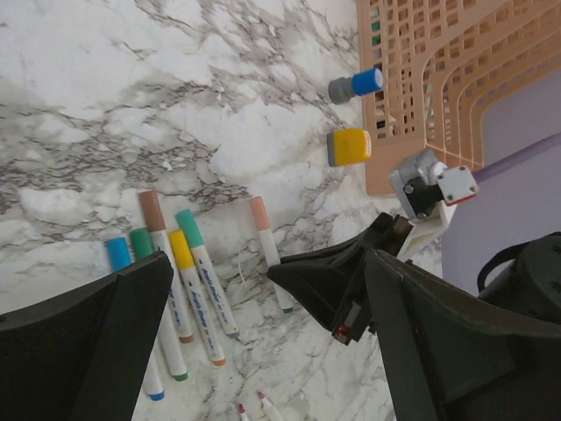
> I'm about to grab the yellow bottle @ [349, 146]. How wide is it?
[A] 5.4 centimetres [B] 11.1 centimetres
A
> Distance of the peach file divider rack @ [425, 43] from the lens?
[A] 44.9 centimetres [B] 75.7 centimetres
A
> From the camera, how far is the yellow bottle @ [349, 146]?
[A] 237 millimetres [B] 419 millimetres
B
